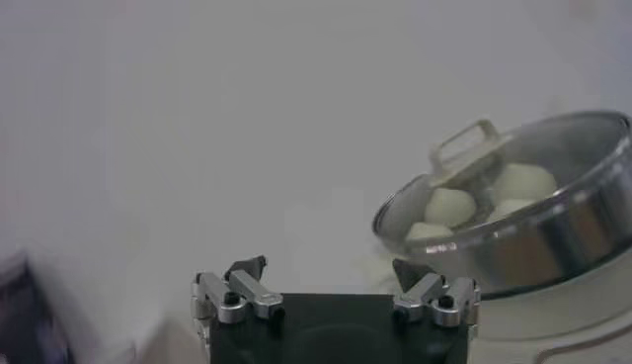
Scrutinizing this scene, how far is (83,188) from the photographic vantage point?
0.709 metres

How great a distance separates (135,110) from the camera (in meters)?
0.705

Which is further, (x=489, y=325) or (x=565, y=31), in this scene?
(x=565, y=31)

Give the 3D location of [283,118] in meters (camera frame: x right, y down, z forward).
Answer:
(-0.074, -0.143, 0.716)

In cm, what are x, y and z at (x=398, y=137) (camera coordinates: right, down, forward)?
(18.0, -10.1, 72.2)

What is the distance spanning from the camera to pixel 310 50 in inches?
27.94

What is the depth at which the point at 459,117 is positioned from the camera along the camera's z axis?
71.2 centimetres

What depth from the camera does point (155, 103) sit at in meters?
0.705

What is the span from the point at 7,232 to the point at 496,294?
0.942 metres

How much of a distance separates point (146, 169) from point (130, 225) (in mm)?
128

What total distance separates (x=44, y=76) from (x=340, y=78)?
2.093 feet

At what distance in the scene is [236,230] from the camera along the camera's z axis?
0.724 metres

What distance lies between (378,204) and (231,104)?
392mm

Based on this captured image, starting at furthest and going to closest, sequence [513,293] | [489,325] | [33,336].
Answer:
[33,336] > [489,325] > [513,293]

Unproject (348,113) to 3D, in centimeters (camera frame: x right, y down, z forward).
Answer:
(6.7, -15.4, 71.8)

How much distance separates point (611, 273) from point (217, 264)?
2.173 ft

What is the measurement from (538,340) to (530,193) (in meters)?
0.171

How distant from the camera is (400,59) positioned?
0.713 m

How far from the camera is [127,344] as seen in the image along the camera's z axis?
598 mm

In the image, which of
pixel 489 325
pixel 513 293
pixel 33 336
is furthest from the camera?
pixel 33 336

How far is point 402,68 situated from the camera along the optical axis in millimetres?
714

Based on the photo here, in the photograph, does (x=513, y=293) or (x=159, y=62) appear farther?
(x=159, y=62)
